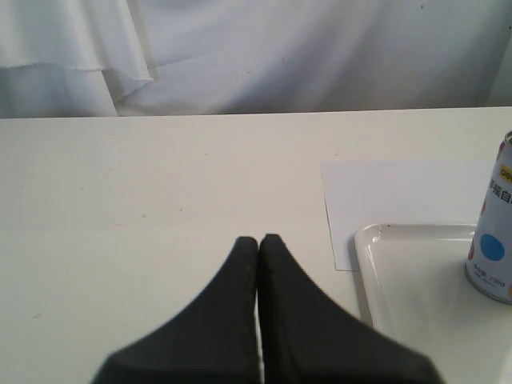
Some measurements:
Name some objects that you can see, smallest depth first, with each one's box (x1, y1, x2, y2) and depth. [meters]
1. white beverage can: [466, 132, 512, 304], 0.326 m
2. white plastic tray: [355, 224, 512, 384], 0.345 m
3. white paper sheet: [322, 160, 494, 270], 0.480 m
4. white curtain: [0, 0, 512, 118], 0.800 m

